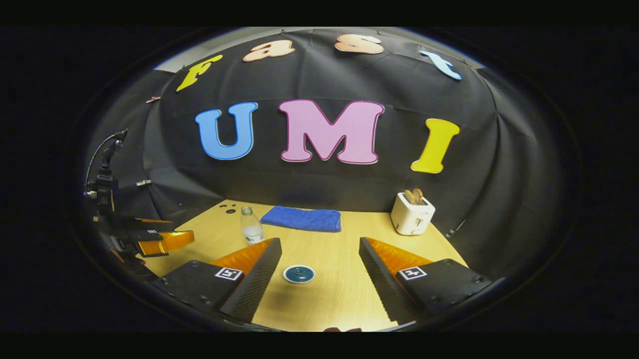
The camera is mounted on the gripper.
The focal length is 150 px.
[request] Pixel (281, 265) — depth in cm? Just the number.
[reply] 42.1
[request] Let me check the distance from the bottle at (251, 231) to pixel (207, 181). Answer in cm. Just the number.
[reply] 52.9
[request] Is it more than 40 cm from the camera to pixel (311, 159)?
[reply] yes
